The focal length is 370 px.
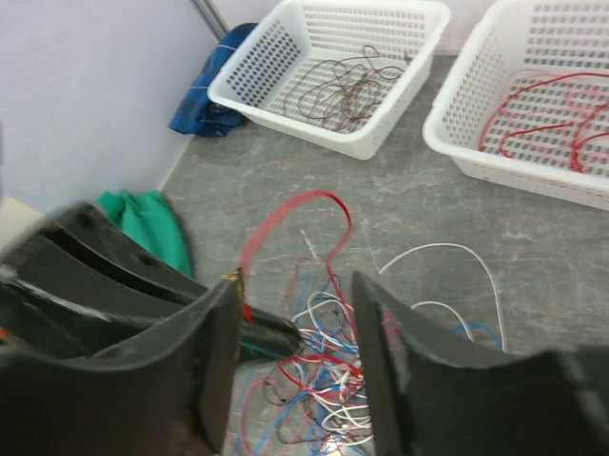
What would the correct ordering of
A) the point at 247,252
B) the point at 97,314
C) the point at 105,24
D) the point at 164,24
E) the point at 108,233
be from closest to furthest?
the point at 97,314 → the point at 108,233 → the point at 247,252 → the point at 105,24 → the point at 164,24

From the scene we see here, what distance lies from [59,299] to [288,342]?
0.10 m

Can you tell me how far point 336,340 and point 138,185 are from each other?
560mm

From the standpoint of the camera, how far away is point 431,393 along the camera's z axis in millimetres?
59

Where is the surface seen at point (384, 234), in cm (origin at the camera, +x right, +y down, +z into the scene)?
(11.4, 0.7, 51.5)

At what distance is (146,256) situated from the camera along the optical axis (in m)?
0.18

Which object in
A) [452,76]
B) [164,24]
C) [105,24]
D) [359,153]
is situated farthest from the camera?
[164,24]

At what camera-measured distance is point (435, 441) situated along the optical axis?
0.06 metres

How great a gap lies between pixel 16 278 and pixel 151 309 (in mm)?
51

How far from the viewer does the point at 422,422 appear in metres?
0.06

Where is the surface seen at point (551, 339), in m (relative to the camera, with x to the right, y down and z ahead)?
(0.260, 0.116, 0.385)

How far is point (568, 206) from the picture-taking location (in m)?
0.44

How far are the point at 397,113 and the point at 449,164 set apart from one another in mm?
111

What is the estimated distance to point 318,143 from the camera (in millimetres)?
623

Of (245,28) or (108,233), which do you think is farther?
(245,28)

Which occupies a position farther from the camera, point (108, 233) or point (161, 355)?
point (108, 233)

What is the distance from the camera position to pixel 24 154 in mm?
615

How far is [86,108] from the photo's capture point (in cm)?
67.2

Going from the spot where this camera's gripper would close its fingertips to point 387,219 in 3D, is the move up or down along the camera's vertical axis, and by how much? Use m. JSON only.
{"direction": "up", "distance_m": 0.033}

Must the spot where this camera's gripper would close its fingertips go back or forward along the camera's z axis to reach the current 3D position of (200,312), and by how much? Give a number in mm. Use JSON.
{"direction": "back", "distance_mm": 49}

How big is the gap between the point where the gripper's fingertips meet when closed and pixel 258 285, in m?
0.42

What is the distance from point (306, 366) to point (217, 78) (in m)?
0.51

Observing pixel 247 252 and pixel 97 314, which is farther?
pixel 247 252

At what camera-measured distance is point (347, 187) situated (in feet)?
1.89

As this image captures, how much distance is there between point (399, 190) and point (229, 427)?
395mm

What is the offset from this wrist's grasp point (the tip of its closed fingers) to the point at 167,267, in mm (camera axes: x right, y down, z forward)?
(-65, -1, 36)

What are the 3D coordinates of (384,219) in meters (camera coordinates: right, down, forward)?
(0.116, -0.013, 0.525)
